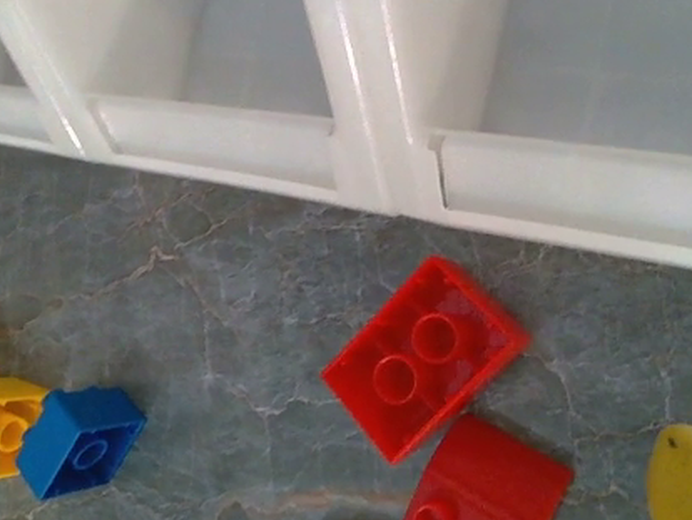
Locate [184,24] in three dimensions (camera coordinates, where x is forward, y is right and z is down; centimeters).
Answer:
(24.2, -6.2, -9.0)

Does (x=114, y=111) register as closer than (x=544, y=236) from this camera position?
No

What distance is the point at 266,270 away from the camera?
0.746ft

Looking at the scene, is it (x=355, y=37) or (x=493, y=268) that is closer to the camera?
(x=355, y=37)

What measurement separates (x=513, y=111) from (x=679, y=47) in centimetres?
4.5

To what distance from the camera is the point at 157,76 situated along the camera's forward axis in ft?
0.77

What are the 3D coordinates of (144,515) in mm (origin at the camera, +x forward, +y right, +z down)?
(242, -74, 93)

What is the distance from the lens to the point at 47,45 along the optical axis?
0.19m

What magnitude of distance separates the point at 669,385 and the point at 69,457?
192 millimetres

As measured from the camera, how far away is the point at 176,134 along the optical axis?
197mm

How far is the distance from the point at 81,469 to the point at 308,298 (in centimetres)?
10.6

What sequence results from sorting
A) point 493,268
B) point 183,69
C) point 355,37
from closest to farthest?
point 355,37
point 493,268
point 183,69

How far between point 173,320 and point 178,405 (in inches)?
1.22

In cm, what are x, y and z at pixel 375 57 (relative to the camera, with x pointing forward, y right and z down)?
(13.8, 0.6, -4.4)

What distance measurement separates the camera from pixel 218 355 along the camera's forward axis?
0.23 meters

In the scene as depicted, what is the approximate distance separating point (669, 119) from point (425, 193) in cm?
6.9

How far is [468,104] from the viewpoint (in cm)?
17.9

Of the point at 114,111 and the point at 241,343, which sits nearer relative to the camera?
the point at 114,111

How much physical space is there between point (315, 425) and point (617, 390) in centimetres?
9.2

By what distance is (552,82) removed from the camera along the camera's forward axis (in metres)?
0.18

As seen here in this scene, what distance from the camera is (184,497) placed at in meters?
0.23

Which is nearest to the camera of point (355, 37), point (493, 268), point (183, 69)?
point (355, 37)

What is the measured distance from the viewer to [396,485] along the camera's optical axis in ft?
0.66
